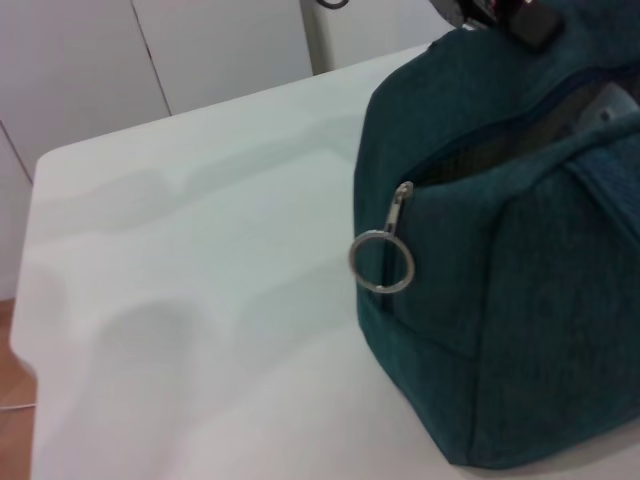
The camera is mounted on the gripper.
[request] Along the viewing direction, how far away is the spot at pixel x=542, y=385? (Unit: inches) Number only.
[reply] 11.1
[request] Depth to the spot at pixel x=541, y=389, please. (Unit: inches) Number only.
[reply] 11.1
[request] Would you say the spot at pixel x=546, y=372 or the spot at pixel x=106, y=338 is farther from the camera?
[reply] spot at pixel x=106, y=338
[request] Tell me the distance from the camera to the spot at pixel x=267, y=41. (Unit: inches) Number only.
[reply] 61.0
[request] quick check: the spot at pixel x=116, y=42 or the spot at pixel x=476, y=366 closer to cam?
[reply] spot at pixel x=476, y=366
